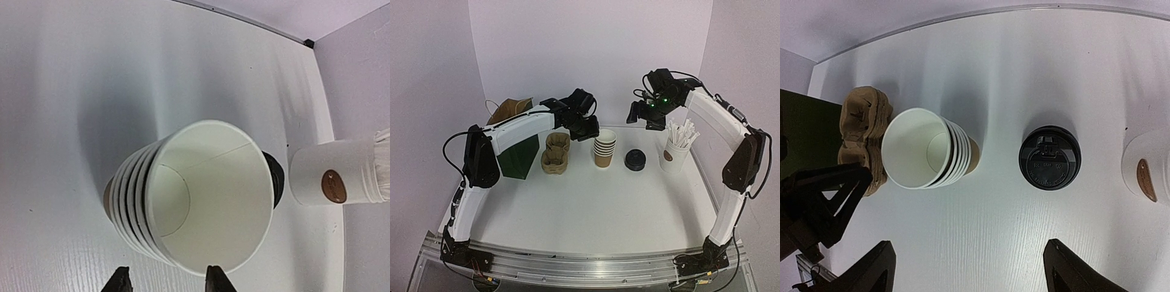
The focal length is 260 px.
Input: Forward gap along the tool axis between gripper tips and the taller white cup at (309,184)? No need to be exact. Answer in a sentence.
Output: The approach-axis offset between the TCP and the taller white cup at (309,184) is 0.24 meters.
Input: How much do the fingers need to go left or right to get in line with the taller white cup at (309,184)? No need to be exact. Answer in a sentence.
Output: In the left-right direction, the taller white cup at (309,184) is displaced from the claw by 0.22 meters to the right.
